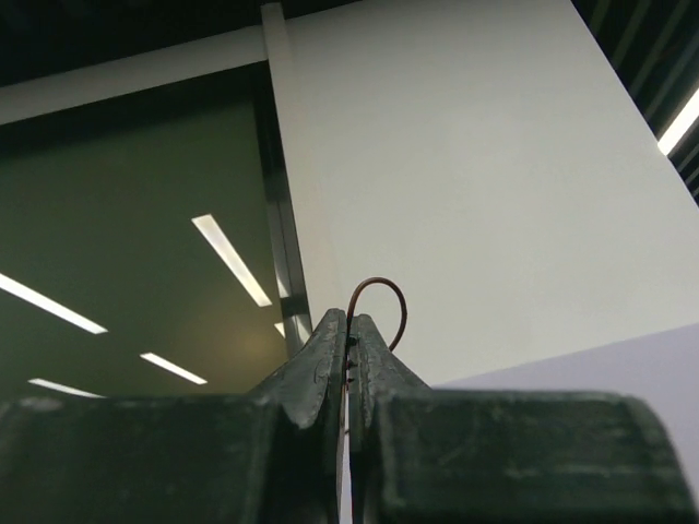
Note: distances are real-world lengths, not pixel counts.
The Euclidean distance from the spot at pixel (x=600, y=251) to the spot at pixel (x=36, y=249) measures 51.1 inches.
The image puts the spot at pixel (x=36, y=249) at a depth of 46.9 inches.
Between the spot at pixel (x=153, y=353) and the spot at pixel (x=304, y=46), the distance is 33.1 inches.
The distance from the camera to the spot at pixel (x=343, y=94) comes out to 44.6 inches.
